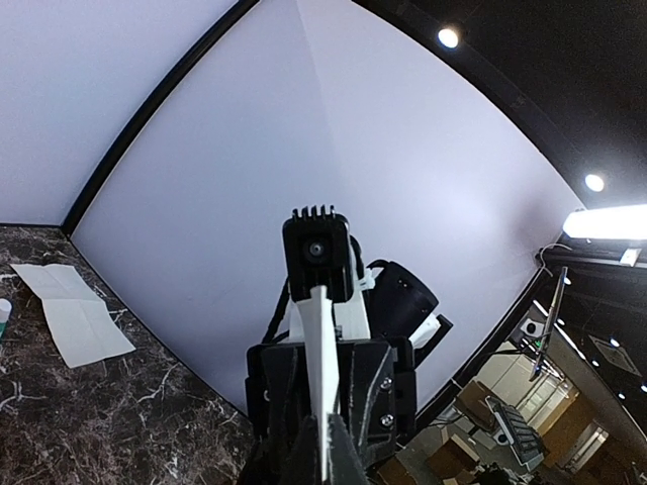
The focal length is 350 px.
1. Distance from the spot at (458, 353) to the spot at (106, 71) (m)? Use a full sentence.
distance from the spot at (106, 71) to the spot at (458, 353) is roughly 1.004m
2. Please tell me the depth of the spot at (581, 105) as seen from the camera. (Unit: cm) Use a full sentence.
The spot at (581, 105) has a depth from the camera of 186.2cm.
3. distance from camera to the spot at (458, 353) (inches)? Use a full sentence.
Looking through the camera, the spot at (458, 353) is about 28.7in away.
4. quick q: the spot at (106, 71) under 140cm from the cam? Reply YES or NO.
YES
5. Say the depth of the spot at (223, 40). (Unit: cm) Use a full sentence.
The distance between the lens and the spot at (223, 40) is 78.4cm.
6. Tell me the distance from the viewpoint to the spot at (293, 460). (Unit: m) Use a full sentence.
From the lens, the spot at (293, 460) is about 0.067m away.
